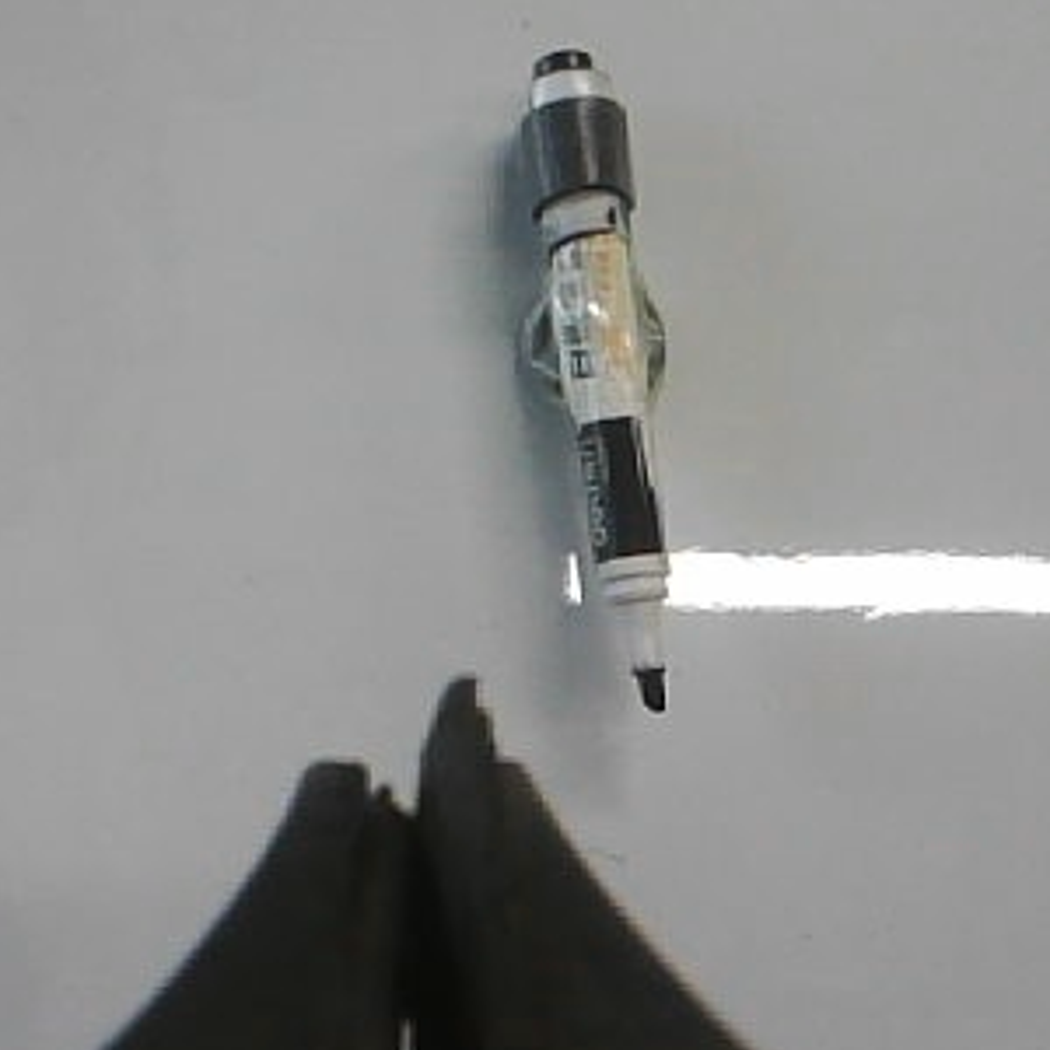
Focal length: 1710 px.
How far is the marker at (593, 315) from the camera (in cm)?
35.1
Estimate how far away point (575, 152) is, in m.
0.35
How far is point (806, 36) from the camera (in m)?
0.38
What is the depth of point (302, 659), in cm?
36.2
